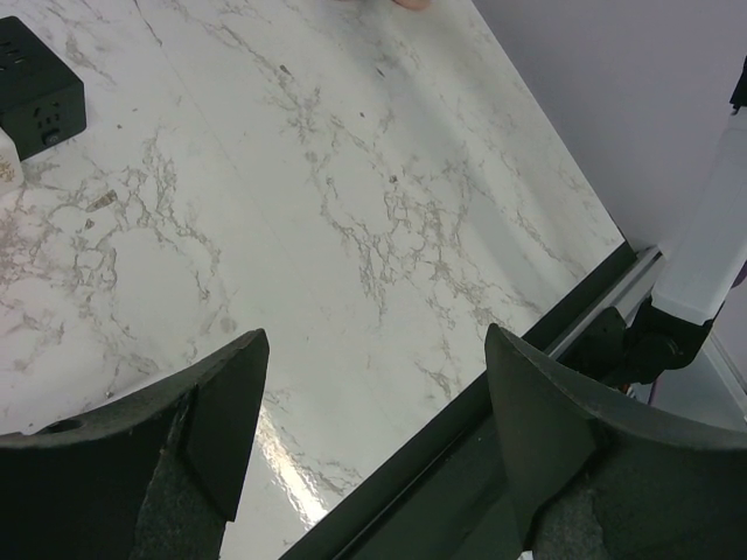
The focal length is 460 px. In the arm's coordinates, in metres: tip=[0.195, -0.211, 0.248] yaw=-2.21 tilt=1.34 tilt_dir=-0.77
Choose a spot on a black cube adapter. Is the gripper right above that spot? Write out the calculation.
Black cube adapter: pixel (42, 102)
Going straight down, the gripper lands at: (228, 424)
Offset right in the picture ≈ -0.159 m
Offset up in the picture ≈ 0.191 m
Picture right, in the arm's axes = (cos(yaw), sin(yaw)) = (cos(-2.21), sin(-2.21)) = (-0.597, -0.803)
Picture up, in the arm's axes = (-sin(yaw), cos(yaw)) = (0.803, -0.597)
Move = offset right × picture right + offset up × picture up = -0.159 × (-0.597, -0.803) + 0.191 × (0.803, -0.597) = (0.248, 0.014) m
Target = tip + move = (0.195, -0.211) + (0.248, 0.014) = (0.443, -0.197) m
Length of the move = √(0.248² + 0.014²) = 0.248 m
Lined up (within 0.02 m)? 0.248 ≥ 0.02, so no
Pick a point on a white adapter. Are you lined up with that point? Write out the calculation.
White adapter: pixel (12, 174)
Going straight down, the gripper lands at: (228, 424)
Offset right in the picture ≈ -0.169 m
Offset up in the picture ≈ 0.149 m
Picture right, in the arm's axes = (cos(yaw), sin(yaw)) = (cos(-2.21), sin(-2.21)) = (-0.597, -0.803)
Picture up, in the arm's axes = (-sin(yaw), cos(yaw)) = (0.803, -0.597)
Move = offset right × picture right + offset up × picture up = -0.169 × (-0.597, -0.803) + 0.149 × (0.803, -0.597) = (0.221, 0.047) m
Target = tip + move = (0.195, -0.211) + (0.221, 0.047) = (0.416, -0.164) m
Length of the move = √(0.221² + 0.047²) = 0.226 m
Lined up (within 0.02 m)? 0.226 ≥ 0.02, so no
